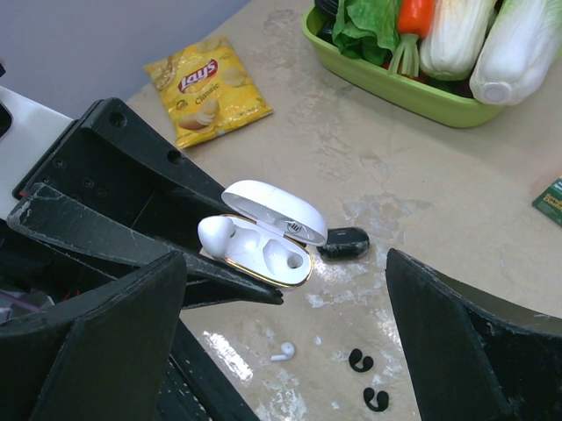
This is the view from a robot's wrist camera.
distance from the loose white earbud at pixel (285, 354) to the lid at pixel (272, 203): 30.4 cm.
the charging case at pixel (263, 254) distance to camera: 16.1 cm.
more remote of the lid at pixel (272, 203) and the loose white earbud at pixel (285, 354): The loose white earbud.
